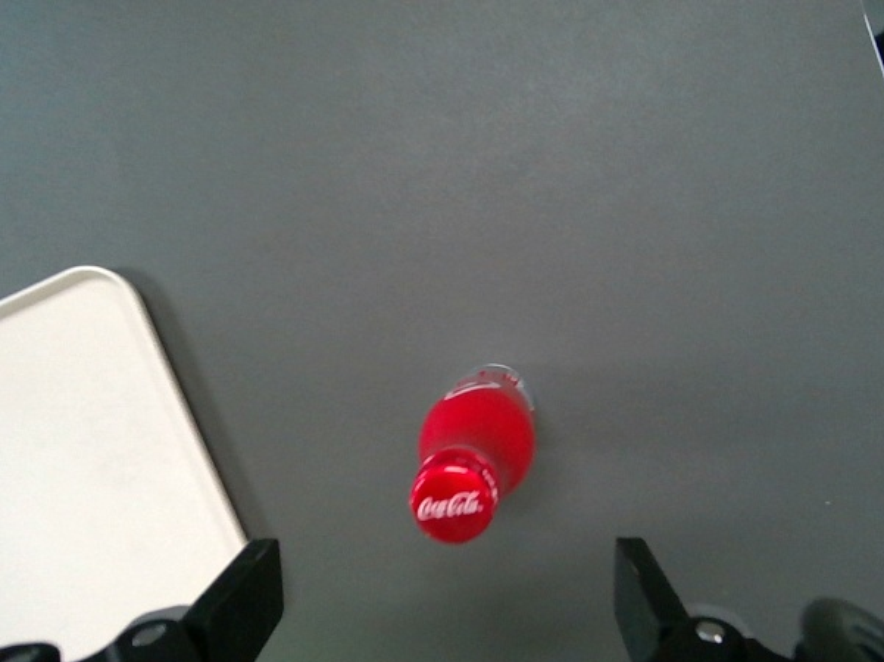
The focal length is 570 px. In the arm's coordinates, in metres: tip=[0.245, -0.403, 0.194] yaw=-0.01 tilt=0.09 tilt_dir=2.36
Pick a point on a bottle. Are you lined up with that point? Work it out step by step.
Bottle: pixel (478, 433)
Where the gripper would land: (451, 518)
Gap right in the image ≈ 0.006 m
Gap up in the image ≈ 0.017 m
Image right, in the arm's axes = (cos(yaw), sin(yaw)) = (cos(-0.01), sin(-0.01)) = (1.000, -0.010)
Image up, in the arm's axes = (-sin(yaw), cos(yaw)) = (0.010, 1.000)
Move = gap right * image right + gap up * image up = 0.006 * (1.000, -0.010) + 0.017 * (0.010, 1.000) = (0.006, 0.017) m
New position = tip + move = (0.245, -0.403) + (0.006, 0.017) = (0.251, -0.386) m
Distance to move = sqrt(0.006^2 + 0.017^2) = 0.018 m
Lined up (within 0.02 m)? 0.018 < 0.02, so yes
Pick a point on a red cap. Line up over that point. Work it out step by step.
Red cap: pixel (456, 493)
Where the gripper would land: (451, 518)
Gap right in the image ≈ 0.002 m
Gap up in the image ≈ 0.008 m
Image right, in the arm's axes = (cos(yaw), sin(yaw)) = (cos(-0.01), sin(-0.01)) = (1.000, -0.010)
Image up, in the arm's axes = (-sin(yaw), cos(yaw)) = (0.010, 1.000)
Move = gap right * image right + gap up * image up = 0.002 * (1.000, -0.010) + 0.008 * (0.010, 1.000) = (0.002, 0.008) m
New position = tip + move = (0.245, -0.403) + (0.002, 0.008) = (0.247, -0.395) m
Distance to move = sqrt(0.002^2 + 0.008^2) = 0.008 m
Already lined up (within 0.02 m)? 0.008 < 0.02, so yes
